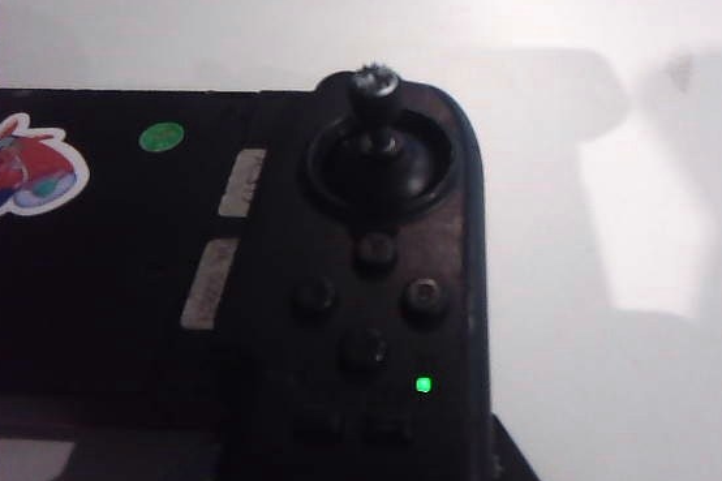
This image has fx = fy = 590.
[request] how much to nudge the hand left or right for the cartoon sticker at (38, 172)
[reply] Left: 7.7 cm
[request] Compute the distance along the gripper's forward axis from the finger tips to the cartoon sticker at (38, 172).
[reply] About 5.2 cm
